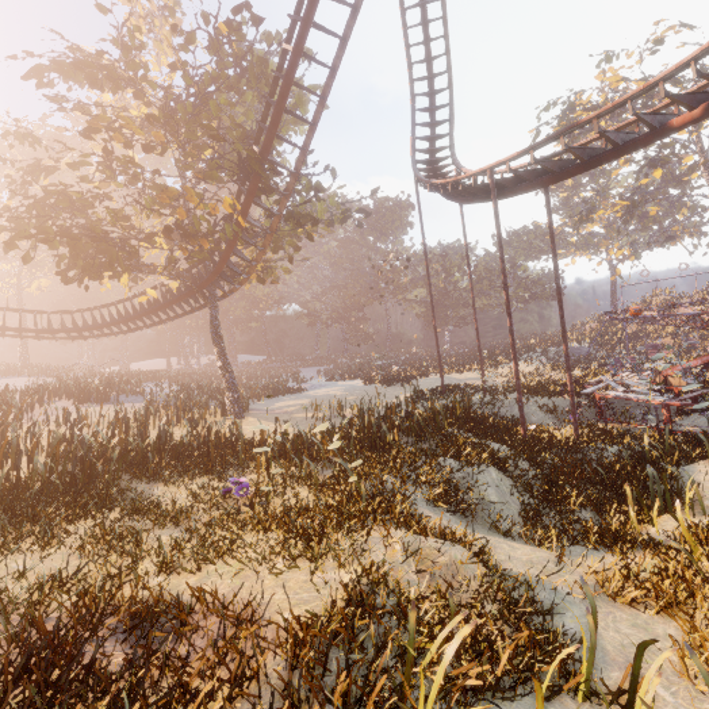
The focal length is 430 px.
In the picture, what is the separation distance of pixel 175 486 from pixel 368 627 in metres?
7.76

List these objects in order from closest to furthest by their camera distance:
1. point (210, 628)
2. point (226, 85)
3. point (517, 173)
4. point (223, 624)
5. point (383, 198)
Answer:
point (223, 624), point (210, 628), point (517, 173), point (226, 85), point (383, 198)

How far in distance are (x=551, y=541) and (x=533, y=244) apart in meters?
71.7

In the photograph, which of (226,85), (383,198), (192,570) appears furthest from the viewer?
(383,198)

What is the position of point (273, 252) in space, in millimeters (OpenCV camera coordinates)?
(-3991, -4990, 21058)

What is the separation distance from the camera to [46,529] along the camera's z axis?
24.0 feet

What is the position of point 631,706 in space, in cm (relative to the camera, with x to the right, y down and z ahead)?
(285, 365, 461)

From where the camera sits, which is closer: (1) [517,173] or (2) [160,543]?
(2) [160,543]

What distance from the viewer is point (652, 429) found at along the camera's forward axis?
51.2 ft

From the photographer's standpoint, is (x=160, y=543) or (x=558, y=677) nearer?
(x=558, y=677)

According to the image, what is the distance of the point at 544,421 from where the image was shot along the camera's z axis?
19.4m

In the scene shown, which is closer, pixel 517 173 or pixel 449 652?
pixel 449 652

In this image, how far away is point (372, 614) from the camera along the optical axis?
15.0ft

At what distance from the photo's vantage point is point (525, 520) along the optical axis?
1017 cm

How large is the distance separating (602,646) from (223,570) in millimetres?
5309

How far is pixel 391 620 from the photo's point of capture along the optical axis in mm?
4969

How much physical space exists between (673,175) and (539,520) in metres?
67.9

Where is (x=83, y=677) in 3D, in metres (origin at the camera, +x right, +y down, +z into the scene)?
(-2.63, 3.13, 4.04)

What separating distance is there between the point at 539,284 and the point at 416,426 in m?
64.8

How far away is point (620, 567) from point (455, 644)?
20.1 feet

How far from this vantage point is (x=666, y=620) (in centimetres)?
664

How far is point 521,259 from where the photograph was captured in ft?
246

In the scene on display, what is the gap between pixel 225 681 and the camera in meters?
3.89
